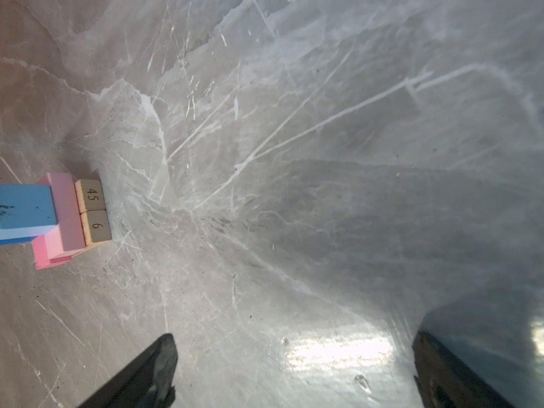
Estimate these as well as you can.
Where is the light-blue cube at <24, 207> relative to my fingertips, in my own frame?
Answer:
18.8 centimeters left, 1.2 centimeters up, 9.2 centimeters forward
